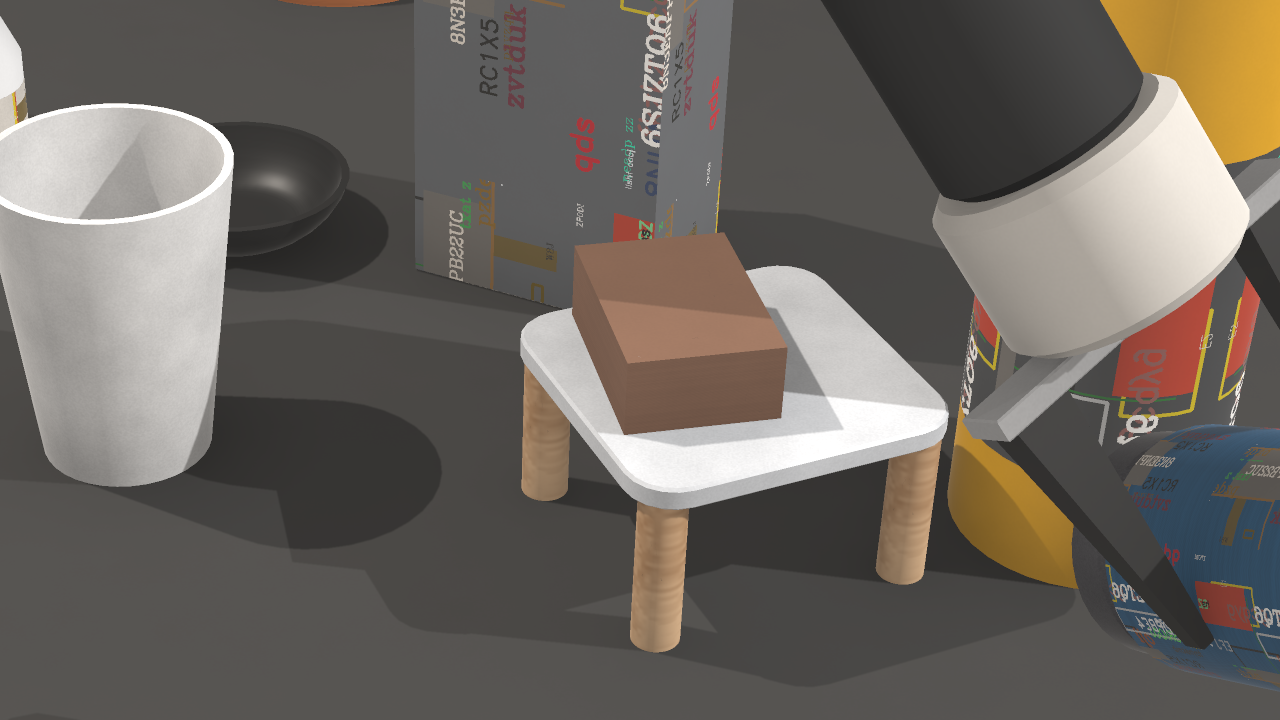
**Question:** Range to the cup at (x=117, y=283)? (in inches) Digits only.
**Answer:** 30.2

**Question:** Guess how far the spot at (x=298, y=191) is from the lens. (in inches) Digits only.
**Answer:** 38.4

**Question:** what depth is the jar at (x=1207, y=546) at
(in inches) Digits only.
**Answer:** 22.8

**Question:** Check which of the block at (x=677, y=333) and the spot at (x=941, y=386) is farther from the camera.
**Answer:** spot at (x=941, y=386)

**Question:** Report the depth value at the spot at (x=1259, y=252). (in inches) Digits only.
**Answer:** 23.1

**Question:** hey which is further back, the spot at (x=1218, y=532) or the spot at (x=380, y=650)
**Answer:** spot at (x=380, y=650)

